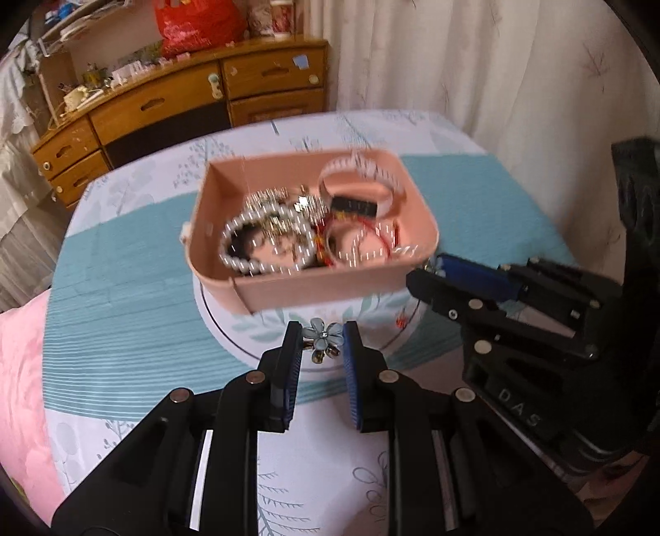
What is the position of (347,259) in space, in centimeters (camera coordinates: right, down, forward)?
(2.0, 0.0, 20.7)

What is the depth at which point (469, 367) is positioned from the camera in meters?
0.077

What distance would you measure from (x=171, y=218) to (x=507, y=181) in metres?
0.461

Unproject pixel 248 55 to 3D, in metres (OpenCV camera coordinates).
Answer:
(-0.240, -0.656, 0.588)

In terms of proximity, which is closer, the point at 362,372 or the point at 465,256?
the point at 362,372

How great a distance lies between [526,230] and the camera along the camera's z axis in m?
0.247

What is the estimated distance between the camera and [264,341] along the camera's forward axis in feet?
0.570

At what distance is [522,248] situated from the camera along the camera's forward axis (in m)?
0.230

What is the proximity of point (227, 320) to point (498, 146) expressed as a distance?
1.530ft

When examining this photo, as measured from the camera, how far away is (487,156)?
1.104 ft

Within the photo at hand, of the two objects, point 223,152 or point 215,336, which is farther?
point 223,152

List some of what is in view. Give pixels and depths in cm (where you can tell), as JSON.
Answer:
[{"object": "round table", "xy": [124, 264], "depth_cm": 20.4}, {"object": "wooden dresser", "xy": [186, 99], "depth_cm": 62.8}, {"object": "pink tray", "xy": [314, 285], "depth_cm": 16.2}, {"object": "pale blue flower earring", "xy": [324, 336], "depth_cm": 12.9}, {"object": "pink cushion", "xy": [21, 371]}]

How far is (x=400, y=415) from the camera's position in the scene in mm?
62

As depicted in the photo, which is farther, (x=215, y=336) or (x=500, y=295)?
(x=215, y=336)

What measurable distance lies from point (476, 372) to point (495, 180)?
0.341 meters

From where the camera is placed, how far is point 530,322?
0.181 meters

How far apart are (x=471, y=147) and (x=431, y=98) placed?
198 millimetres

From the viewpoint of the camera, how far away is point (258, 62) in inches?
24.49
